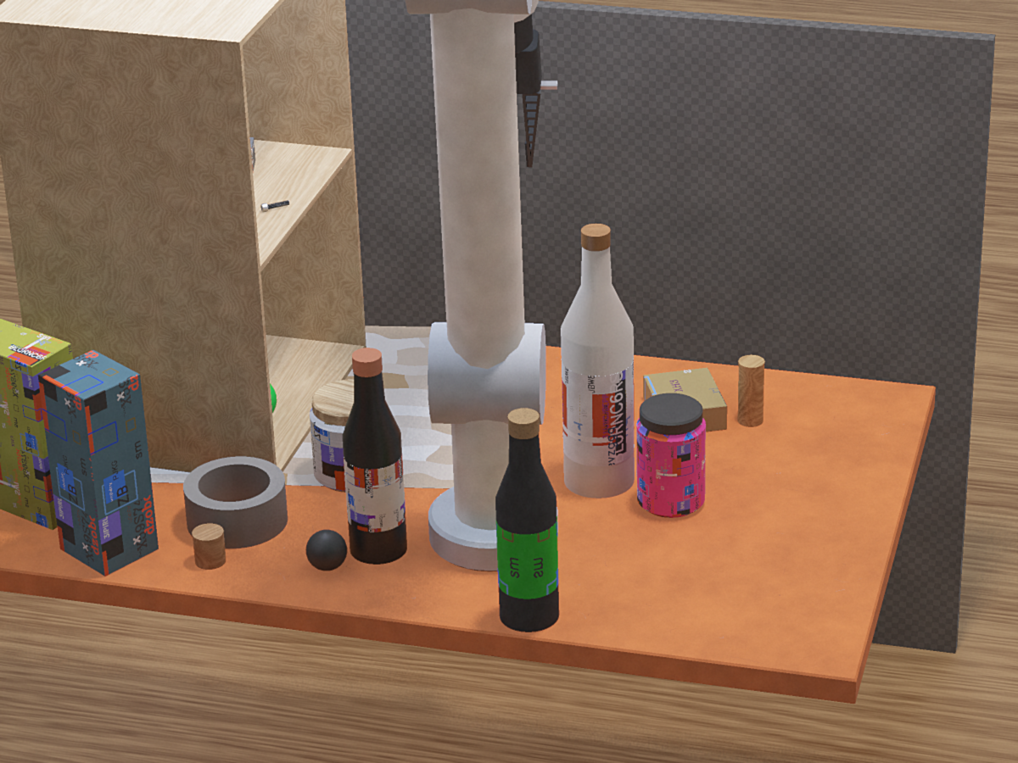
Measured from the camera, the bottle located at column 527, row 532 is 2.7 m away.
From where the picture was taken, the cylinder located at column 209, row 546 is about 2.9 m away.
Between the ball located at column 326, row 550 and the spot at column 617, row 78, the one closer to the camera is the ball located at column 326, row 550.
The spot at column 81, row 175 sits 2.9 m from the camera.
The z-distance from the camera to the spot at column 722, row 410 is 3.1 m.
